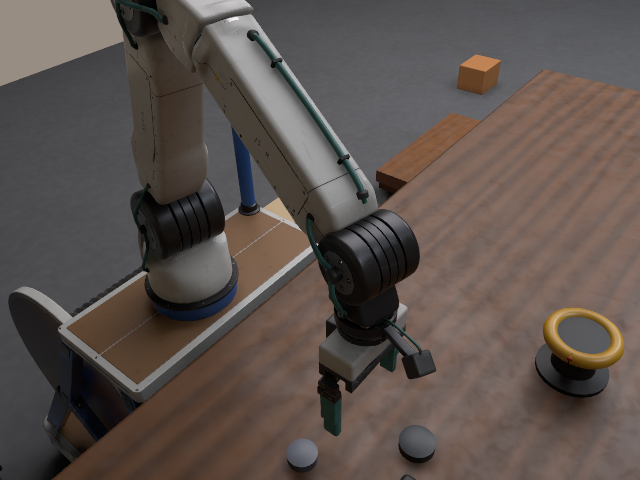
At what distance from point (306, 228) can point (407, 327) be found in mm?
482

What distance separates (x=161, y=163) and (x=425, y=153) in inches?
85.58

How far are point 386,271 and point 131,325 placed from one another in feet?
2.275

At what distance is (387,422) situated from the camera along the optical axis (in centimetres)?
86.4

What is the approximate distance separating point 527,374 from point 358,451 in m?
0.303

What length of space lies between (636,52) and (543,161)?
3.446 metres

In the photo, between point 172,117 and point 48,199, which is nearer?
point 172,117

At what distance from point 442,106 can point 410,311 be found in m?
2.792

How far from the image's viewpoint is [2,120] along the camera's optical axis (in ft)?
11.860

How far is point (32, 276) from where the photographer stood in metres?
2.471

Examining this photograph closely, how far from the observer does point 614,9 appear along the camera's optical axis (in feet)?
16.093

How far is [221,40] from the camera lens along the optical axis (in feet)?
1.988

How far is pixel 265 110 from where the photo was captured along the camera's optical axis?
586 mm

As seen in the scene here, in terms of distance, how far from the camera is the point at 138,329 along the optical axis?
108.9 cm

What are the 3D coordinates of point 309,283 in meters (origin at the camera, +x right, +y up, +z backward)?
(-0.020, -0.082, -1.103)

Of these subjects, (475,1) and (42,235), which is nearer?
(42,235)

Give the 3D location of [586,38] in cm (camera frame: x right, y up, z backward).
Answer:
(201.1, 152.1, -441.1)

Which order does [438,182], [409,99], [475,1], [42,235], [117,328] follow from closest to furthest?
[117,328], [438,182], [42,235], [409,99], [475,1]

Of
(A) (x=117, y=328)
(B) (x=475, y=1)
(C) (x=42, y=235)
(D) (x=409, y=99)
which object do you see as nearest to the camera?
(A) (x=117, y=328)

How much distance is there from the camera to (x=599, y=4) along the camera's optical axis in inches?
197.48

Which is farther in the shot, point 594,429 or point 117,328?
point 117,328

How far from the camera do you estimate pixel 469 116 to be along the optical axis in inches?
137.22

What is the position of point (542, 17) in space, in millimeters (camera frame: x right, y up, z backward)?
(1828, 1828, -4801)
